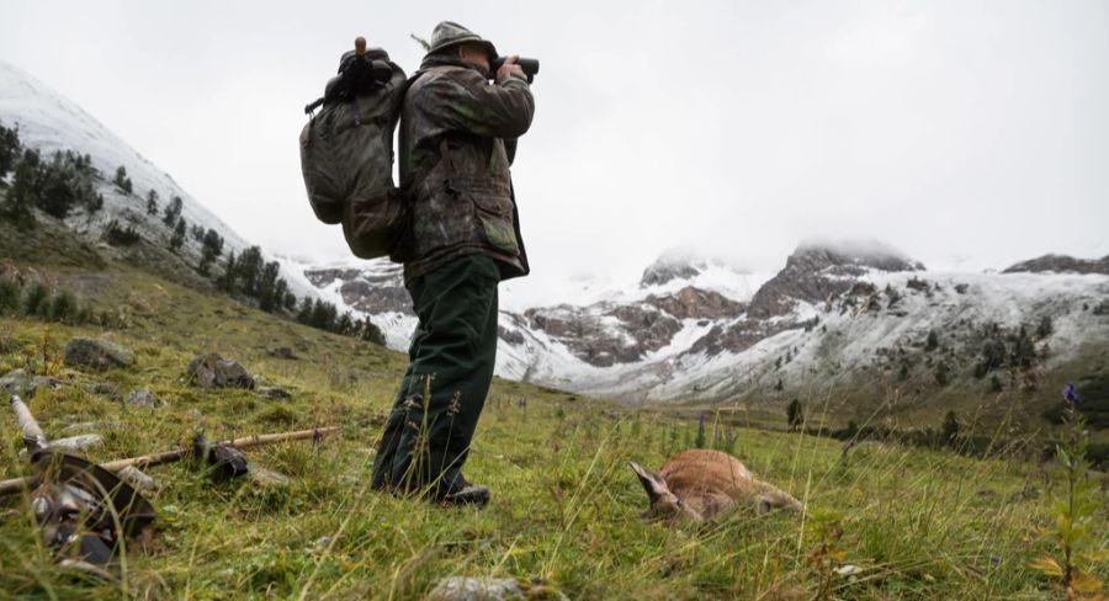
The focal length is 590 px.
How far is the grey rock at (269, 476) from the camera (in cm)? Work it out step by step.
Endpoints: (249, 471), (288, 483)
Real size ~ 24.1 cm
Size in pixels = sqrt((288 - 249)**2 + (483 - 471)**2) = 41 px
Distance = focal length * real size / size in pixels = 590 * 24.1 / 41 = 346.8 cm
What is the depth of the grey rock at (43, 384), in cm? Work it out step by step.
Endpoints: (26, 393), (65, 383)
Real size ~ 43.6 cm
Size in pixels = sqrt((65 - 26)**2 + (393 - 383)**2) = 40 px
Distance = focal length * real size / size in pixels = 590 * 43.6 / 40 = 643.1 cm
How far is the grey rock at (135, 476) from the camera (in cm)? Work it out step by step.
Endpoints: (122, 468), (156, 490)
Real size ~ 20.5 cm
Size in pixels = sqrt((156 - 122)**2 + (490 - 468)**2) = 40 px
Distance = focal length * real size / size in pixels = 590 * 20.5 / 40 = 302.4 cm
